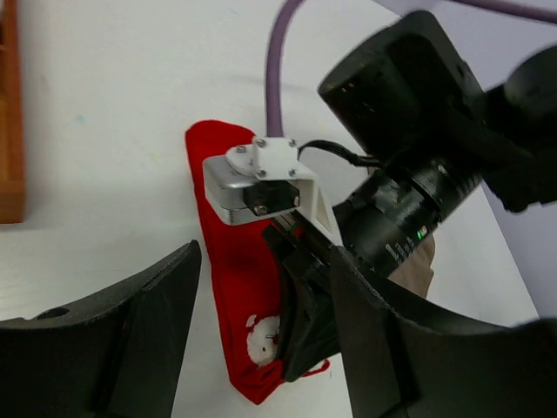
Question: Where along the depth axis is the wooden tray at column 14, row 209, counting from the camera in cm?
Answer: 18.8

Question: Could you estimate how far the bright red fabric sock is from the fingertips of the gripper in cm?
Answer: 13.5

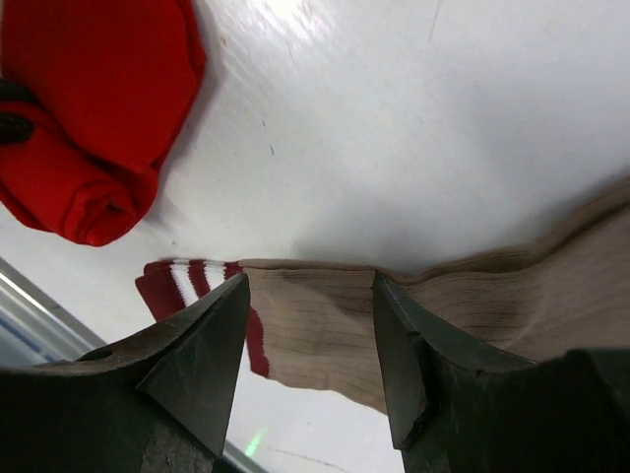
Question: Where along the depth axis is the bright red fabric sock, counting from the camera in cm?
Answer: 13.8

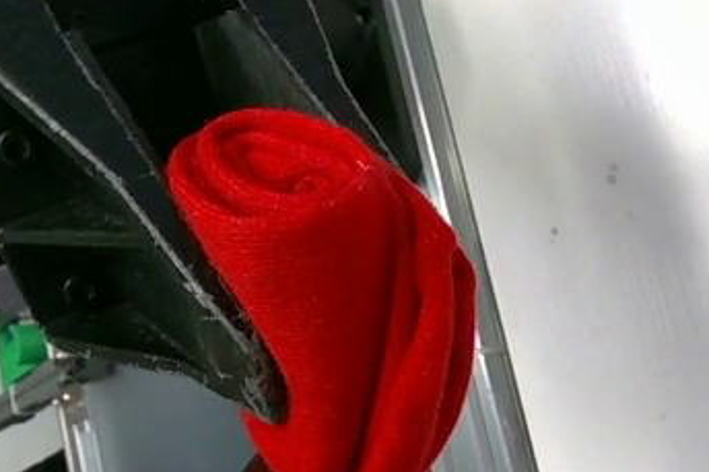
Question: Where along the depth axis is the bright red fabric sock, counting from the camera in cm?
Answer: 9.9

